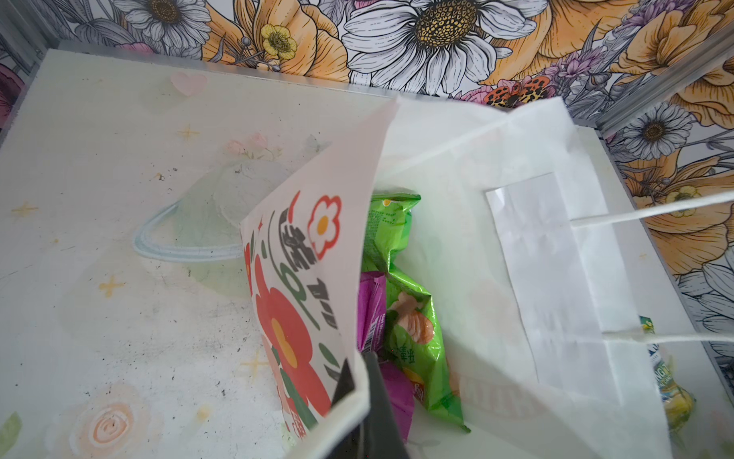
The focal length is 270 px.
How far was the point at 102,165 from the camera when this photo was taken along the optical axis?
1.145ft

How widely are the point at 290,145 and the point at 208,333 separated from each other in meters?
0.278

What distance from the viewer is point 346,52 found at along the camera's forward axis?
1.597 feet

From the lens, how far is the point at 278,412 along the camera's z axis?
0.312m

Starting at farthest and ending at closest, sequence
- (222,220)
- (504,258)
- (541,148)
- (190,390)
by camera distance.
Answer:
(222,220)
(190,390)
(504,258)
(541,148)

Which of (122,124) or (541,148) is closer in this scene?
(541,148)

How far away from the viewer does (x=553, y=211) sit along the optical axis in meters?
0.176

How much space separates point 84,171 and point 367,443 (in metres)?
0.475

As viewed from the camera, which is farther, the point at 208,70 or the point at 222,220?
the point at 208,70

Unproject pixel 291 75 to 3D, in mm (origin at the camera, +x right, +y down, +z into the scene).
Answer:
(-145, -276, 504)

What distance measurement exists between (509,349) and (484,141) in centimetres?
14.9

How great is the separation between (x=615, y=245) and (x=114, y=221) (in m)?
0.494

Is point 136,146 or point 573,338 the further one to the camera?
point 136,146

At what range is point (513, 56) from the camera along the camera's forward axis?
0.533 meters

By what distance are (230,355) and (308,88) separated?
0.421 metres

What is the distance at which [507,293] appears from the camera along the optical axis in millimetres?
213

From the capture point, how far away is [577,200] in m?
0.171

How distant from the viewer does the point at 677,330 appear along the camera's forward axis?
52.6 cm

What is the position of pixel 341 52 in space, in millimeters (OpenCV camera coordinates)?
(-48, -305, 486)

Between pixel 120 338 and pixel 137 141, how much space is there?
0.817 feet

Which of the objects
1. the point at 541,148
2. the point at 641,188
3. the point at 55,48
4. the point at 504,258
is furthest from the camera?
the point at 641,188

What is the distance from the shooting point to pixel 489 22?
46.7cm

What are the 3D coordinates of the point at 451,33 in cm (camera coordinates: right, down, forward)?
(15.1, -32.9, 47.7)
